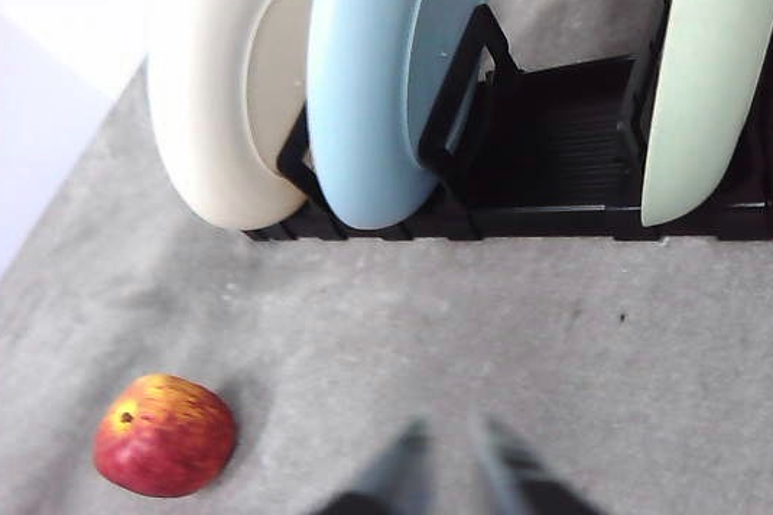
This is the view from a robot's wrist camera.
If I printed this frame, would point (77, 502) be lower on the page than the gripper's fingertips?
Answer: yes
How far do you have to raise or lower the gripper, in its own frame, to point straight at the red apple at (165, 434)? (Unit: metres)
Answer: down: 0.132m
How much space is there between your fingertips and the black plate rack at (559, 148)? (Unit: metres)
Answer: about 0.287m
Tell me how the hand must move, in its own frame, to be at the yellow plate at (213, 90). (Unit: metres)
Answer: left: 0.127m, up: 0.053m, forward: 0.247m
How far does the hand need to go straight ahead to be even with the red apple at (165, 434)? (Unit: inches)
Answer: about 8.1in
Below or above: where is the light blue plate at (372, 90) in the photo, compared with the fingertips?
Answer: above
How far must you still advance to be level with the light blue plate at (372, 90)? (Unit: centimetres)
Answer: about 17.4cm
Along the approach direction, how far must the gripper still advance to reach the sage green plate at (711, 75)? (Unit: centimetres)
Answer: about 8.9cm
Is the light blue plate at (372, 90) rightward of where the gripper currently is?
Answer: no
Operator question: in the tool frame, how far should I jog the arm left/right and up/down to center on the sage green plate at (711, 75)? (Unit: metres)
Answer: right: 0.076m, up: 0.066m
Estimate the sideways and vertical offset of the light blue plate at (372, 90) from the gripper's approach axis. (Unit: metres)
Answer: left: 0.034m, up: 0.057m
